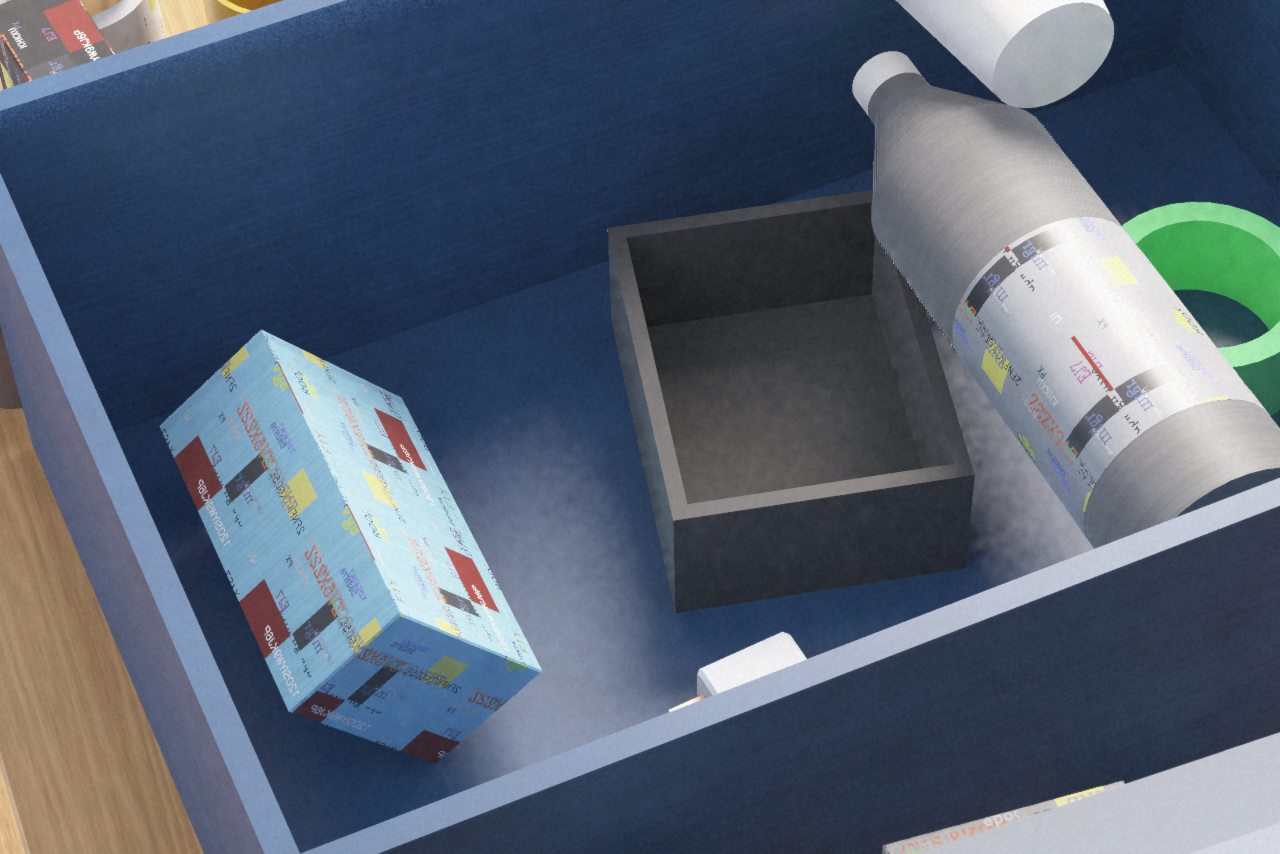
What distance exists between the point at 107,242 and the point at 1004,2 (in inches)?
15.60

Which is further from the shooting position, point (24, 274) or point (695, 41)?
point (695, 41)

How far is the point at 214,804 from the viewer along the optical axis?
4.075 ft

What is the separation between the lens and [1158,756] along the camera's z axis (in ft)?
4.285

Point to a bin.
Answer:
[786,403]

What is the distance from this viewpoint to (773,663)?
4.575 ft

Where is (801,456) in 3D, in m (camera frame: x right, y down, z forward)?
(0.073, 0.013, 1.490)

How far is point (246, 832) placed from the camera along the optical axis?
1.155 meters

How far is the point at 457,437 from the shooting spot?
1.505 meters

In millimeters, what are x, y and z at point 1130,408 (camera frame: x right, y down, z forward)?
(194, -7, 1307)

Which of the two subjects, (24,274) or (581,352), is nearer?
(24,274)

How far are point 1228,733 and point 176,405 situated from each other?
1.661ft

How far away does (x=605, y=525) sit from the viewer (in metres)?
1.472

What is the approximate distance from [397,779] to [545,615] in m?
0.103

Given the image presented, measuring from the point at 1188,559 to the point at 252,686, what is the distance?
0.432 m

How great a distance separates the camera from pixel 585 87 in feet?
4.837

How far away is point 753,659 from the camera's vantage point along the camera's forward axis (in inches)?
54.96

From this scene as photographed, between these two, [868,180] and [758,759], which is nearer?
[758,759]

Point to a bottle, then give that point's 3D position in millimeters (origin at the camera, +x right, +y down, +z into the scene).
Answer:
[1056,310], at (169, -47, 1346)
